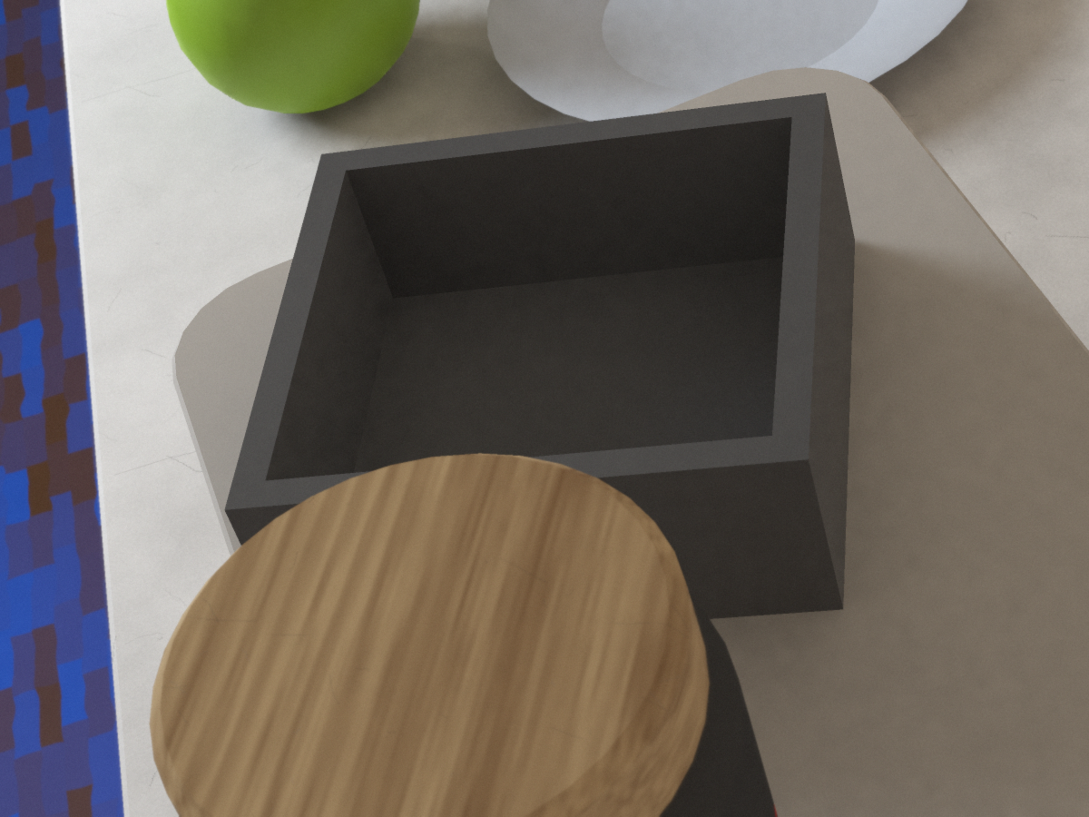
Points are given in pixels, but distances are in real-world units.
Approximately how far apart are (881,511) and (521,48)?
1.330ft

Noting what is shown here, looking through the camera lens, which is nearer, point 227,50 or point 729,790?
point 729,790

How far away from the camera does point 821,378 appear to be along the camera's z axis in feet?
1.372

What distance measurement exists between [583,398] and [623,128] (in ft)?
0.168

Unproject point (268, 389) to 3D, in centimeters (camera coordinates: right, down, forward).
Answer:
(-4.9, -0.3, 43.7)

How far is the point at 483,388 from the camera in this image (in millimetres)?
475

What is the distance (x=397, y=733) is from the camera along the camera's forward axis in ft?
0.896

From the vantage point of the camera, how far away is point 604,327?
479 mm

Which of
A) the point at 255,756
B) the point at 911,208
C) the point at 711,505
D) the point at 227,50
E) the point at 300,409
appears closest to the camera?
the point at 255,756

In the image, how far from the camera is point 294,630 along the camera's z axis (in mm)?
288

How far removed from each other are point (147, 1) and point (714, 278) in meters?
0.483

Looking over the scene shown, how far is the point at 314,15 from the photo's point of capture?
785mm

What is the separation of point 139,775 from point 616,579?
0.385 meters

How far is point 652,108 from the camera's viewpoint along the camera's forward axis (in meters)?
0.772

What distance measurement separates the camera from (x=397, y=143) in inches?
32.01

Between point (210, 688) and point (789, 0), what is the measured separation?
1.854ft

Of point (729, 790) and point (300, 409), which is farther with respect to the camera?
point (300, 409)

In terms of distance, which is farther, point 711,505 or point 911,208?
point 911,208

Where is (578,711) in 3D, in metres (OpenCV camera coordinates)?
(0.004, 0.033, 0.269)

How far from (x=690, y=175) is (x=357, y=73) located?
0.353 m

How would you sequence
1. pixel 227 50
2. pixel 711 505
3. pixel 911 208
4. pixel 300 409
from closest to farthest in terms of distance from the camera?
pixel 711 505 < pixel 300 409 < pixel 911 208 < pixel 227 50

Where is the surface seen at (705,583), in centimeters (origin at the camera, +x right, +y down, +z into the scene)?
(2.7, 2.9, 41.7)

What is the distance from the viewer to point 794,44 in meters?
0.794
